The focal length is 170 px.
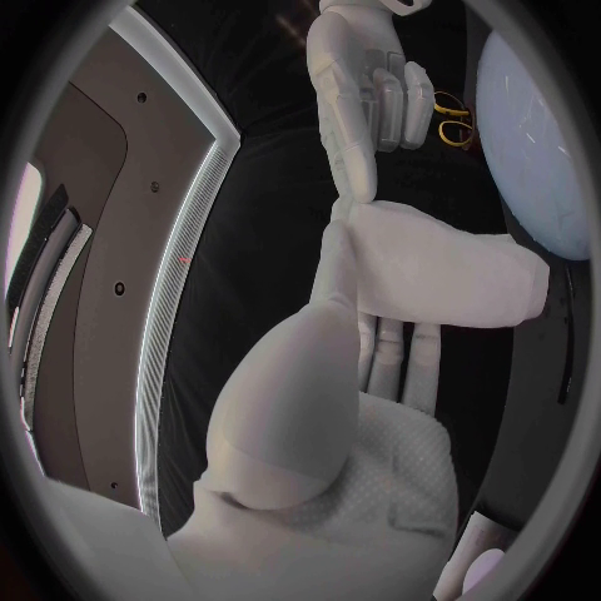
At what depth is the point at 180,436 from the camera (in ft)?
2.543

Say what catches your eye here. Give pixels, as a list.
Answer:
- mask (442, 277)
- balloon (539, 139)

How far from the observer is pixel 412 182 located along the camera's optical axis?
1.825 ft

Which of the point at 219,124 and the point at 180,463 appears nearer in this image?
the point at 180,463

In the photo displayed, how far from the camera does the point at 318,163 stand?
2.748 feet

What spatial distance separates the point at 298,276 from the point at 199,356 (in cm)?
68.2

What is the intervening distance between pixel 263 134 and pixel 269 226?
3.348ft

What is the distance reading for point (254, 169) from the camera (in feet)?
3.666

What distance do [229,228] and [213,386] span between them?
2.581ft

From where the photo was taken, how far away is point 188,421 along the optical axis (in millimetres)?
773

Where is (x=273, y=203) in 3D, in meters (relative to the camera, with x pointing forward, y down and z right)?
(0.903, -0.445, -0.165)

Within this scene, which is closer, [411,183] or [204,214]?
[411,183]

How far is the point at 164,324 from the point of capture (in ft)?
3.303

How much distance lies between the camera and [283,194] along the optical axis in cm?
88.7

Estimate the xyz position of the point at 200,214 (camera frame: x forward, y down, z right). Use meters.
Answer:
(1.193, -0.572, -0.842)

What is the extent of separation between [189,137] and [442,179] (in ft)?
5.691

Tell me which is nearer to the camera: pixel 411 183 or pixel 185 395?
pixel 411 183

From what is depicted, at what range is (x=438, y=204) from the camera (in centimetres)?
48.9
